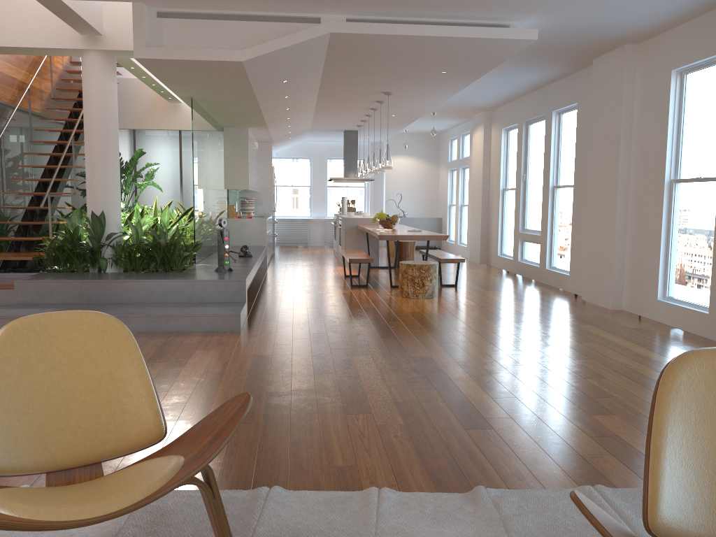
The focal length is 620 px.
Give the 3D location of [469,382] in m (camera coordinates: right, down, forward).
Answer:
(0.69, 0.71, 3.86)

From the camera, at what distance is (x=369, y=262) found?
790cm

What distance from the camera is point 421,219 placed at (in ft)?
47.7

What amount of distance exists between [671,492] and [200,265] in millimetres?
6167

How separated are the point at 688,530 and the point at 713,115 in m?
4.82

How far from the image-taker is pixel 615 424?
125 inches

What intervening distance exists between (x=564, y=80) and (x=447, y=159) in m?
6.21

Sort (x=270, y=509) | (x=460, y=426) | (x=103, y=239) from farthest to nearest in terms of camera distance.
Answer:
1. (x=103, y=239)
2. (x=460, y=426)
3. (x=270, y=509)

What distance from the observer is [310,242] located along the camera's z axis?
1520cm

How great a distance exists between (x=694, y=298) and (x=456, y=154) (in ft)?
27.2

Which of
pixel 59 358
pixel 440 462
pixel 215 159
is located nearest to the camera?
pixel 59 358

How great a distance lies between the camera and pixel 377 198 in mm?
15262

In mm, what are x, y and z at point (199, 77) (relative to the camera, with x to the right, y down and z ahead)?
(-1505, -1810, 5891)

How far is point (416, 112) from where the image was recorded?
32.6ft

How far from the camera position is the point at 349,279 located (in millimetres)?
8865

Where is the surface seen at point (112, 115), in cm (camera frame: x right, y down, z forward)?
(-248, -155, 626)

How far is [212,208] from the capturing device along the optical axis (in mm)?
8686

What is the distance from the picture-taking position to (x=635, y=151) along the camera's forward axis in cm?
628

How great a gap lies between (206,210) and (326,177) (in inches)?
294

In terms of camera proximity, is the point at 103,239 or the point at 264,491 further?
the point at 103,239

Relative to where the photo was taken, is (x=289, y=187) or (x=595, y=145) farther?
(x=289, y=187)

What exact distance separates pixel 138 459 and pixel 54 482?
789 millimetres

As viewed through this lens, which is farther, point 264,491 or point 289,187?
point 289,187
